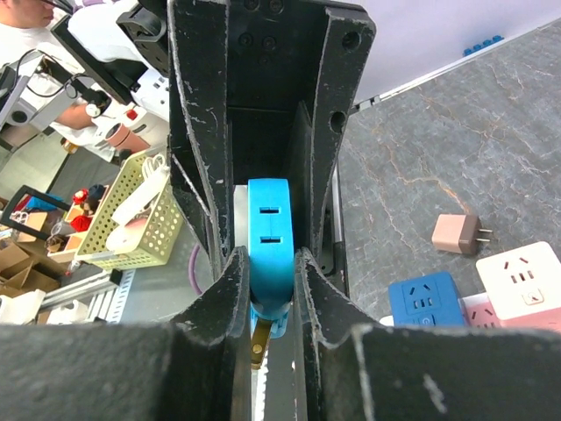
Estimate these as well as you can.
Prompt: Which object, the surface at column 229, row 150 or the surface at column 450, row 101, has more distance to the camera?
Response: the surface at column 450, row 101

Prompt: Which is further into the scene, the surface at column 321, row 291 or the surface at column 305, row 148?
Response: the surface at column 305, row 148

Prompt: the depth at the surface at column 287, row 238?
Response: 136 mm

